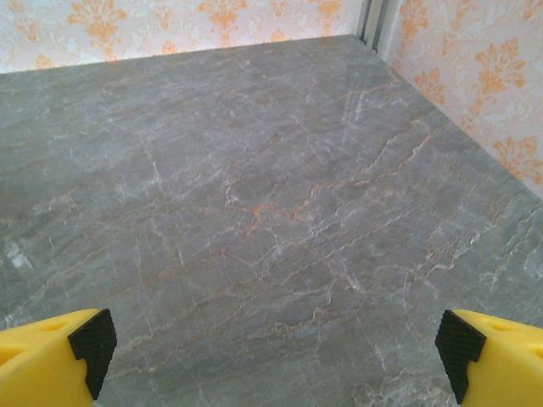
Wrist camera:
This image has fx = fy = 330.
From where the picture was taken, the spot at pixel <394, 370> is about 16.5cm away.
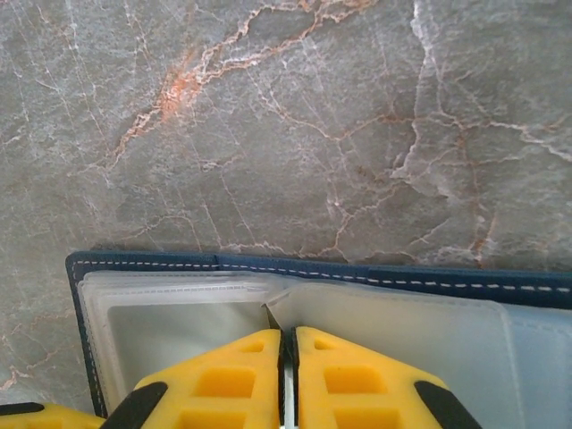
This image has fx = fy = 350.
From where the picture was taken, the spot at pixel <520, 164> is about 7.0cm away.
